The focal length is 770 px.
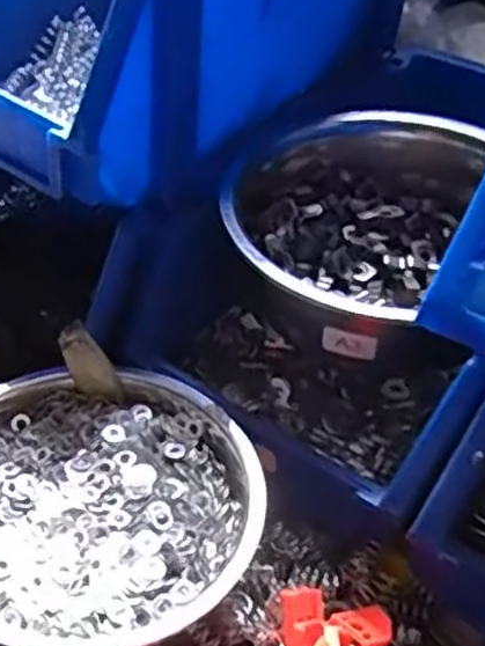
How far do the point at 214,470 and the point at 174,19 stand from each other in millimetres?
237

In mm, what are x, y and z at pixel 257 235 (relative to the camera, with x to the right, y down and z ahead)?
(8, -54, 504)

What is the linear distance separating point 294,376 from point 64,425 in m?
0.162

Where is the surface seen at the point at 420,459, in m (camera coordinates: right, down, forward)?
(0.089, 0.070, 0.397)

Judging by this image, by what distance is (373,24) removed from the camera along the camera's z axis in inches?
23.84

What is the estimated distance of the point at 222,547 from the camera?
393 mm

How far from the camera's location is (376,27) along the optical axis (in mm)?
610

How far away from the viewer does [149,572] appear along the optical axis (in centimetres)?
37.6

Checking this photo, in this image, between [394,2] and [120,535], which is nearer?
[120,535]

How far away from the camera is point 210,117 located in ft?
1.513

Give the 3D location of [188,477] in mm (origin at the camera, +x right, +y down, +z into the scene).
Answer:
(-31, 88, 427)

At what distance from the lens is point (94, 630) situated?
34.9 cm

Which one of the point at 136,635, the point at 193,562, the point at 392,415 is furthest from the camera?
the point at 392,415

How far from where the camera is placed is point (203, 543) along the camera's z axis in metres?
0.394

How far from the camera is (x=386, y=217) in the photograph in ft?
1.768

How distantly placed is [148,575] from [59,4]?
16.38 inches

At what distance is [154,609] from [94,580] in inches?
1.36

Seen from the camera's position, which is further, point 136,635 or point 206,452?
point 206,452

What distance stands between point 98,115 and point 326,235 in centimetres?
18.1

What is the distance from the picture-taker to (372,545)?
1.443 feet

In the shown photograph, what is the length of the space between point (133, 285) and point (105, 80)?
4.91 inches

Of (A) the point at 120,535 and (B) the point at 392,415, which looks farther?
(B) the point at 392,415

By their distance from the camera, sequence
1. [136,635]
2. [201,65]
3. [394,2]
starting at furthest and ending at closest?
[394,2]
[201,65]
[136,635]
